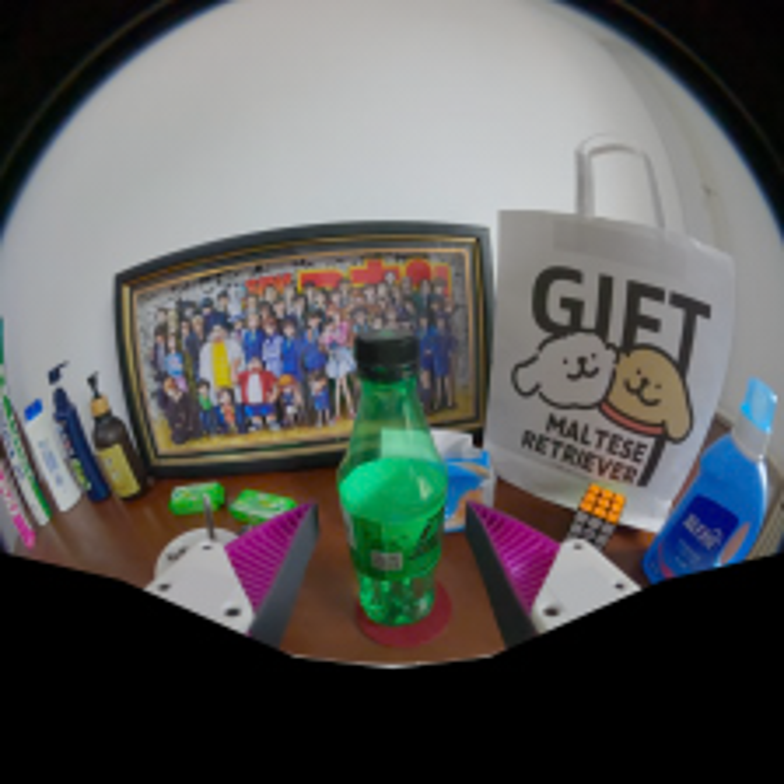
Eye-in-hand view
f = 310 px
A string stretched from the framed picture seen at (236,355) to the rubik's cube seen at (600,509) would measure 50.5 centimeters.
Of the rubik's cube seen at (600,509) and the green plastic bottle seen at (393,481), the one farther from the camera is the rubik's cube.
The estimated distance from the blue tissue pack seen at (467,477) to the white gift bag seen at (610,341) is 21.5 centimeters.
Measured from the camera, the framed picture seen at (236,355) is 39.9 centimeters away.
